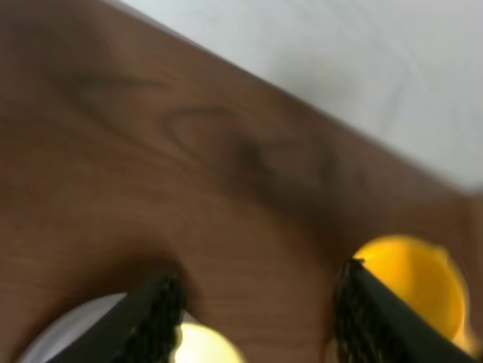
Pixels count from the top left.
Question: Distance, please: fingertips to the yellow scoop seen at 409,263. Round it. Tell me briefly.
Answer: The yellow scoop seen at 409,263 is 14 centimetres away.

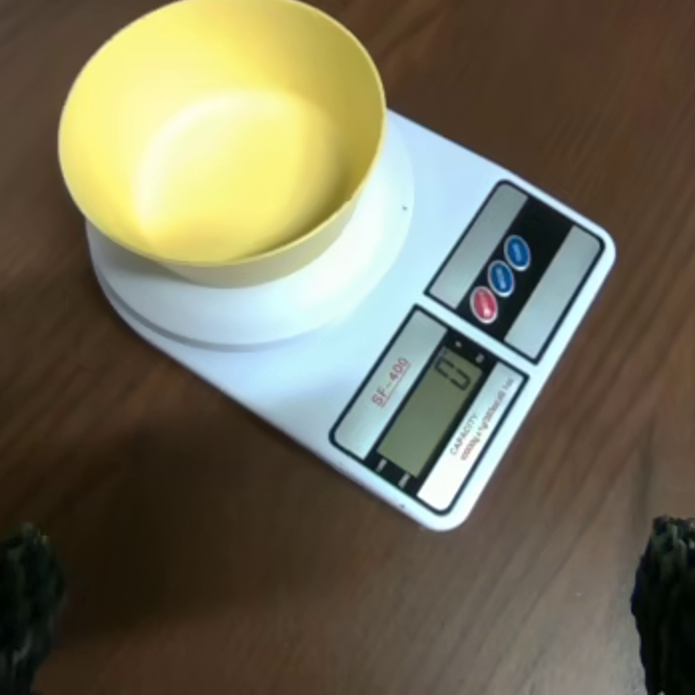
Question: Distance, please: fingertips to the white scale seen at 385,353. Round it. Tell me briefly.
Answer: The white scale is 17 centimetres away.

